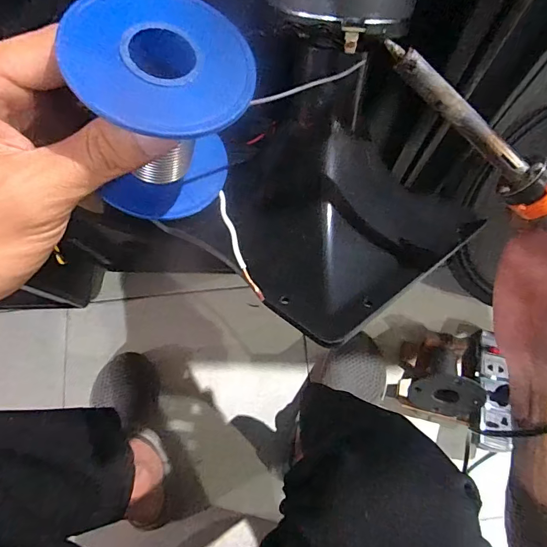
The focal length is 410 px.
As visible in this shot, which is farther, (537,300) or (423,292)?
(423,292)

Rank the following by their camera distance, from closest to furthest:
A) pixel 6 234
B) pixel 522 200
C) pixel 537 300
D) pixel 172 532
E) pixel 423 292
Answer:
pixel 6 234, pixel 522 200, pixel 537 300, pixel 172 532, pixel 423 292

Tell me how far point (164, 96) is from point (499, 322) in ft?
0.889

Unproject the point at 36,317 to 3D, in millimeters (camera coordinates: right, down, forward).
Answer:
(-420, 78, 746)

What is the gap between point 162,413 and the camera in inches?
26.09

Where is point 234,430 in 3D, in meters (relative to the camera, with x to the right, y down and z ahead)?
(-0.063, 0.251, 0.669)

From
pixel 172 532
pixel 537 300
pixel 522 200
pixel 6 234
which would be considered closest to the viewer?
pixel 6 234

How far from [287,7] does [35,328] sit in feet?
2.377

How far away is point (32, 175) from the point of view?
0.145 meters

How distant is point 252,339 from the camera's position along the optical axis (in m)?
0.711

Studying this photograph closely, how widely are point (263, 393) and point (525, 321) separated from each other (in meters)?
0.479

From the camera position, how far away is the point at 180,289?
711mm

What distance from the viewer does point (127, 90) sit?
0.441 feet

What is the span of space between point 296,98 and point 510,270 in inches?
7.48

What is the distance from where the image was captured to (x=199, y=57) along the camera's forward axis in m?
0.145

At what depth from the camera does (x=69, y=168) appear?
145 millimetres

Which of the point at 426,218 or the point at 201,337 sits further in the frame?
the point at 201,337

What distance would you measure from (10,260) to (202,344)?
0.564 meters

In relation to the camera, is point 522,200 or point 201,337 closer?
point 522,200

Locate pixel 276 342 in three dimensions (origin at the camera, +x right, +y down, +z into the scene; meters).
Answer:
(0.005, 0.117, 0.707)

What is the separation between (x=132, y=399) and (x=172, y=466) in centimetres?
12.0

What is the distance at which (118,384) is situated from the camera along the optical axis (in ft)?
2.126

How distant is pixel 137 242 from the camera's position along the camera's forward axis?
0.664 meters
